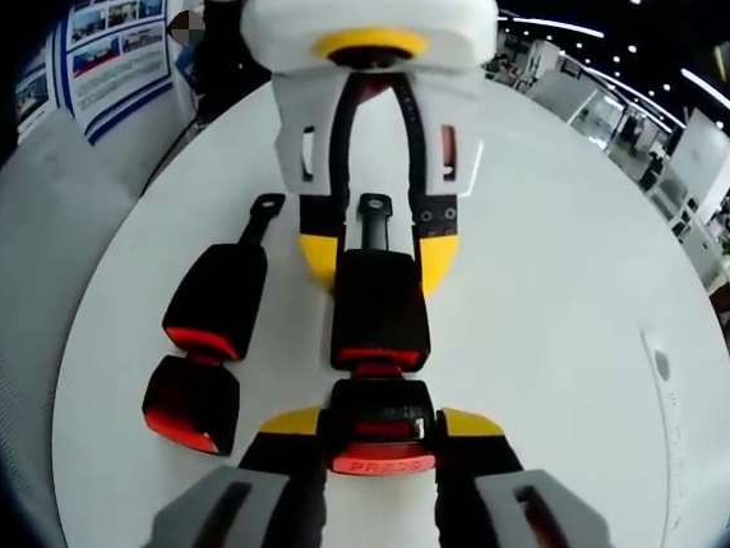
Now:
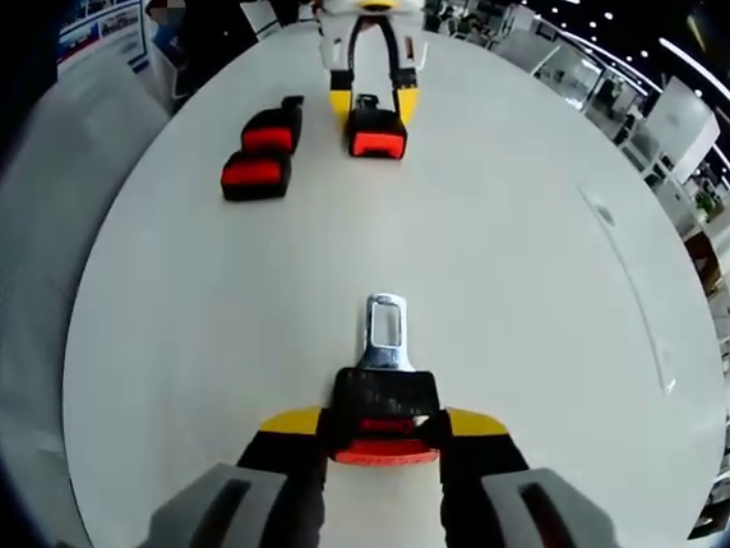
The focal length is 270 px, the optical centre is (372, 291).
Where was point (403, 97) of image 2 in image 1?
[431, 252]
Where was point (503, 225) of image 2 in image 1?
hidden
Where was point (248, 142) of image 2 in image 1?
[177, 339]
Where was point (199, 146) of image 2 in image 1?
[144, 285]
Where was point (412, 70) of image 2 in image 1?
[452, 200]
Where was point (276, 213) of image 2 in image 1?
hidden
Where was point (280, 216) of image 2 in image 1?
hidden
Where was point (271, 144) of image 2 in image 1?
[208, 349]
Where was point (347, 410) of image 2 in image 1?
on the gripper
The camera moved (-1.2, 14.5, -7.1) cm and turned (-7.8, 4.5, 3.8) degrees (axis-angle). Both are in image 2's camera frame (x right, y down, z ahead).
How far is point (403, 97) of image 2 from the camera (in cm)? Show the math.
Match in image 1: (431, 252)
Lens distortion: too large to triangulate
Estimated depth ≈ 20.6 cm
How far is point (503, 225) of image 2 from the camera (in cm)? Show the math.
Match in image 1: hidden, so can't triangulate
Estimated depth ≈ 20.3 cm
